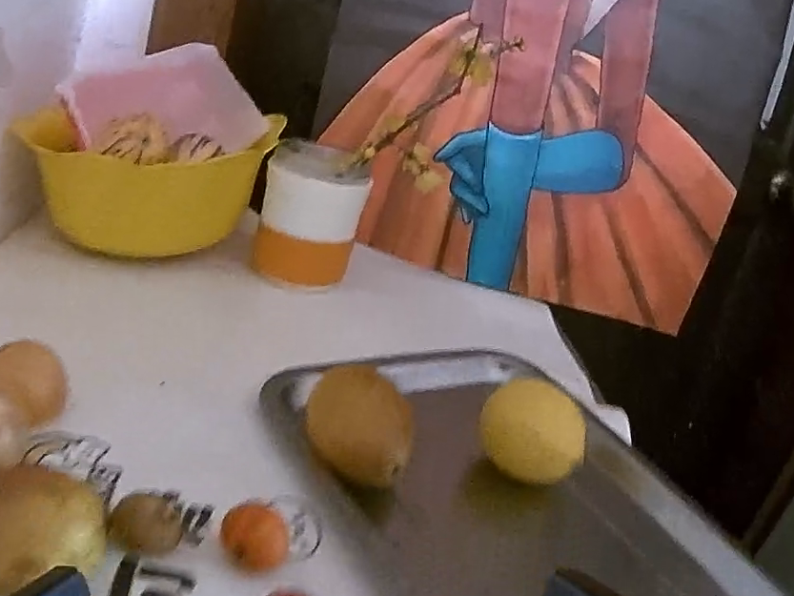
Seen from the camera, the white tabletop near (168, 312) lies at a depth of 48.7 cm.
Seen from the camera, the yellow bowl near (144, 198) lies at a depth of 48.4 cm.
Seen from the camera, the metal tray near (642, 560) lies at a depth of 34.7 cm.
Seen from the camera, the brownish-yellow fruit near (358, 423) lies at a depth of 34.3 cm.
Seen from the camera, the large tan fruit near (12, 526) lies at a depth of 22.5 cm.
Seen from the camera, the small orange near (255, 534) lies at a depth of 28.6 cm.
